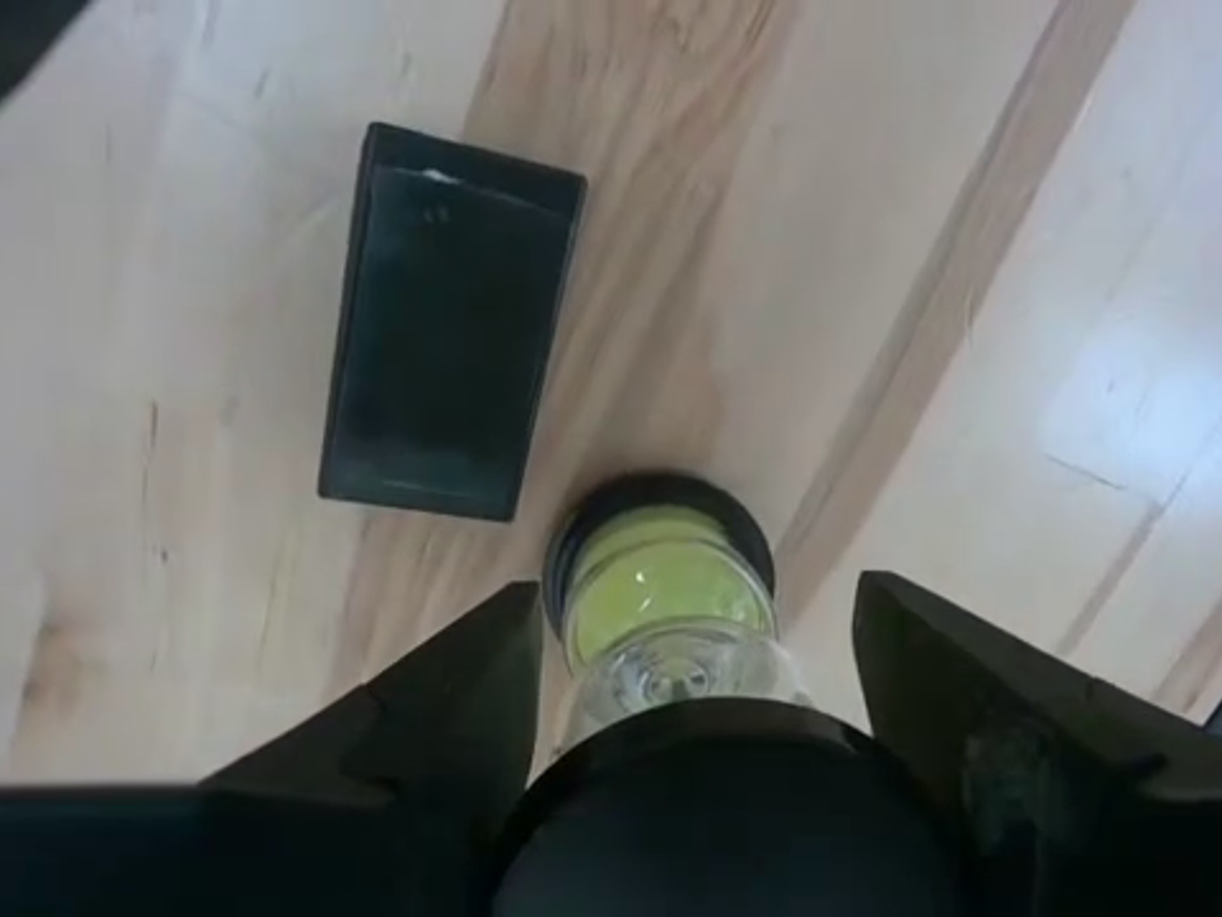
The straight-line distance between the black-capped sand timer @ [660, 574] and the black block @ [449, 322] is two inches.
